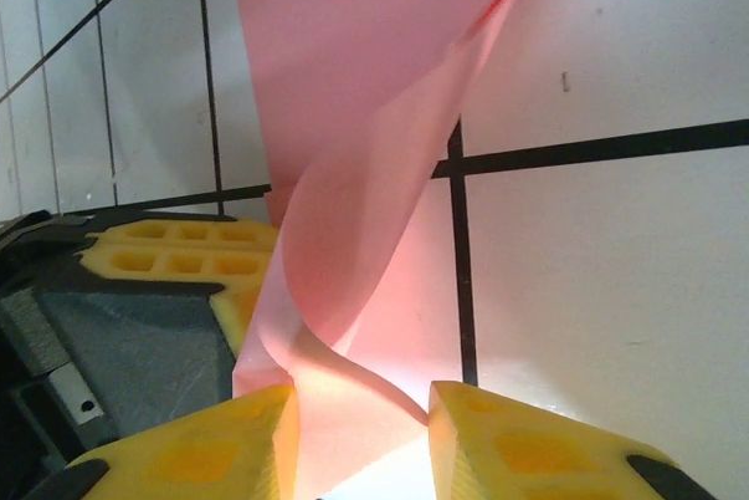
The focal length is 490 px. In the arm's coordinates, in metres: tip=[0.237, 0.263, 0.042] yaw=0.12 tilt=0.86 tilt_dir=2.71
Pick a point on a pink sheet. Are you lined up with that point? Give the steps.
Pink sheet: pixel (372, 23)
Spot straight below the gripper: (454, 368)
Offset right in the image ≈ -0.021 m
Offset up in the image ≈ 0.083 m
Image right, in the arm's axes = (cos(yaw), sin(yaw)) = (cos(0.12), sin(0.12)) = (0.993, 0.120)
Image up, in the arm's axes = (-sin(yaw), cos(yaw)) = (-0.120, 0.993)
Move = offset right × image right + offset up × image up = -0.021 × (0.993, 0.120) + 0.083 × (-0.120, 0.993) = (-0.031, 0.080) m
Target = tip + move = (0.237, 0.263) + (-0.031, 0.080) = (0.206, 0.343) m
Length of the move = √((-0.031)² + 0.080²) = 0.086 m
Lined up (within 0.02 m)? 0.086 ≥ 0.02, so no
